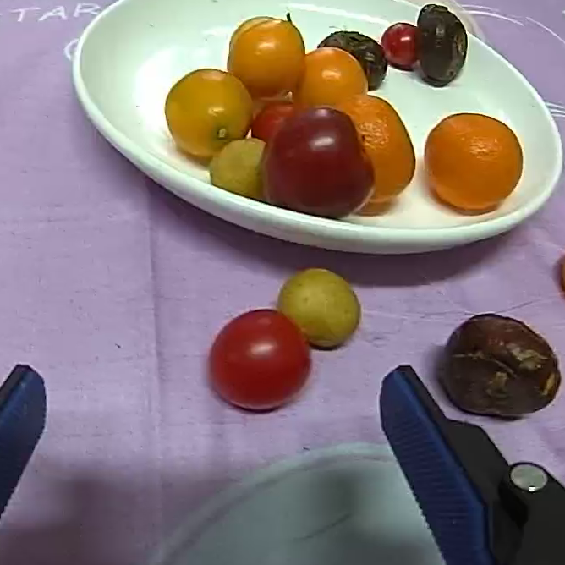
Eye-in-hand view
Operator: Would cropping away the right half of the photo leave the part of the white plate at (161, 33) in it? Return JSON.
Robot: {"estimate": "yes"}
Operator: In Hebrew reading order, which of the dark brown fruit at (499, 369) or the red tomato at (260, 353) would be read last? Return JSON.
Robot: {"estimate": "the red tomato"}
Operator: If this photo were mirrored by mistake, on which side of the dark brown fruit at (499, 369) would the red tomato at (260, 353) appear, right or left? Return JSON.
Robot: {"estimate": "right"}
Operator: If the white plate at (161, 33) were pushed a little toward the right edge of the frame, would it get farther from the centre? Return JSON.
Robot: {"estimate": "no"}
